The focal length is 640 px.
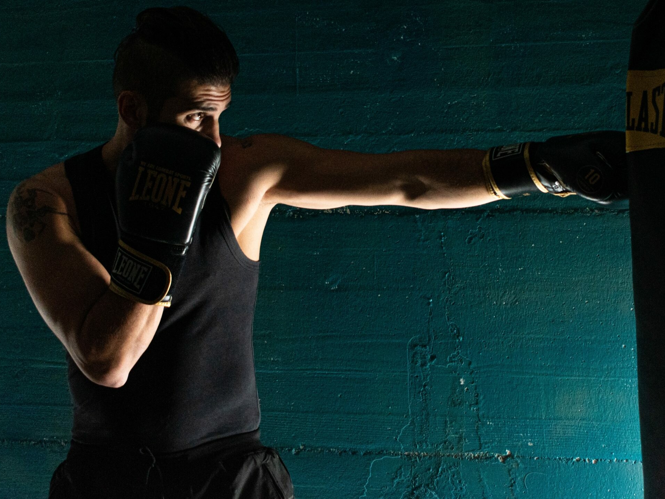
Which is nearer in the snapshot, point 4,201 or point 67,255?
point 67,255

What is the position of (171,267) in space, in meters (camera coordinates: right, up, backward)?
(-0.33, -0.04, -1.32)

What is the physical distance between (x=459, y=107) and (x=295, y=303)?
863 mm

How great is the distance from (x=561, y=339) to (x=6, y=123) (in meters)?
2.12

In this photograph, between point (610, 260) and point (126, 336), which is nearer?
point (126, 336)

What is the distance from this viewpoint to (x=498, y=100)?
81.6 inches

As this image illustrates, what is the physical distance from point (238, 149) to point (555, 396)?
128 cm

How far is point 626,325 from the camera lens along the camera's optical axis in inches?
79.3

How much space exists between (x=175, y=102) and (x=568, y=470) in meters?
1.65

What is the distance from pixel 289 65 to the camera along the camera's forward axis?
7.22 ft

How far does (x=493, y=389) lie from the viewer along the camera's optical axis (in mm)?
2099

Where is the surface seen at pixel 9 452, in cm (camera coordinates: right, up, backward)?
(-122, -76, -245)

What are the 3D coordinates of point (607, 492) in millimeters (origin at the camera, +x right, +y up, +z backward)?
(881, -780, -2031)

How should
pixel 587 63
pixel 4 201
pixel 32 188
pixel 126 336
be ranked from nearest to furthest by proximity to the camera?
pixel 126 336, pixel 32 188, pixel 587 63, pixel 4 201

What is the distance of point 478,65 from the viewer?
208 cm

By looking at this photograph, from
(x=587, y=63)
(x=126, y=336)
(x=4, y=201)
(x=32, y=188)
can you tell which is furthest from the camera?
(x=4, y=201)

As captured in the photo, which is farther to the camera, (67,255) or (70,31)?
(70,31)

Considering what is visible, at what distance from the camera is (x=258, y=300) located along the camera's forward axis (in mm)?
2274

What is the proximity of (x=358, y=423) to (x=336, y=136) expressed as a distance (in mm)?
985

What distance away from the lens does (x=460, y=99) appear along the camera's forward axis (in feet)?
6.87

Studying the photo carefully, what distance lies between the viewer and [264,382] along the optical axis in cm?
228

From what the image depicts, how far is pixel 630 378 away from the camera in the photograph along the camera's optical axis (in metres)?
2.02

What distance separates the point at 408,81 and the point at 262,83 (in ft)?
1.66
